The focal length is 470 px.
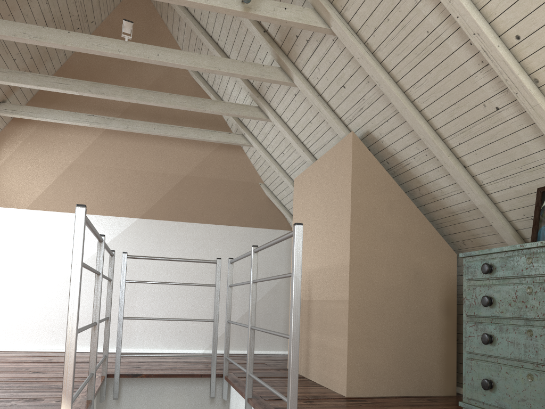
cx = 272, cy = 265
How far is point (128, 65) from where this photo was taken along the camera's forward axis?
151 inches

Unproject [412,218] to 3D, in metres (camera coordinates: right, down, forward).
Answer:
(0.84, -0.28, 2.82)

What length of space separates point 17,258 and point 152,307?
1279mm

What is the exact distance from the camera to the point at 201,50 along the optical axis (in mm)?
3590

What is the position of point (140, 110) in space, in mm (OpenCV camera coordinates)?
(-1141, -1335, 4037)

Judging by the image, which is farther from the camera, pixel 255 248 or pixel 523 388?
pixel 255 248

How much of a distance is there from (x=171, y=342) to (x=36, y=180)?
1.92m

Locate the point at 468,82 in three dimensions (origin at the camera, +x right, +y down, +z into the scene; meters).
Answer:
(0.84, -0.78, 2.00)

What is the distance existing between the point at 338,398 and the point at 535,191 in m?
1.43

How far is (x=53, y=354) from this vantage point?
4037 millimetres

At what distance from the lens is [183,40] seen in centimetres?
371

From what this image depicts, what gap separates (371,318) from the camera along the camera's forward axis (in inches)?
107

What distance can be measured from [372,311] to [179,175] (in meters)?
2.50

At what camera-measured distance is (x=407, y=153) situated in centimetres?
265

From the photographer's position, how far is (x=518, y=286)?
1766 millimetres

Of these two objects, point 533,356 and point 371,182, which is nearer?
point 533,356

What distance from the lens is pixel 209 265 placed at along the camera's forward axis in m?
4.72

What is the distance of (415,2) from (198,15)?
1859mm

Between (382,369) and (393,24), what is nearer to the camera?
(393,24)

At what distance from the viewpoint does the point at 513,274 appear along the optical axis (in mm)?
1796

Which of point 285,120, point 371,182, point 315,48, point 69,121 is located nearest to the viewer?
point 315,48

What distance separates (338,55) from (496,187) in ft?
3.49

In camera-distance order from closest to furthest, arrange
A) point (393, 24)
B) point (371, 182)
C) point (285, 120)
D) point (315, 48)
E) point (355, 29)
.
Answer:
point (393, 24) → point (355, 29) → point (315, 48) → point (371, 182) → point (285, 120)
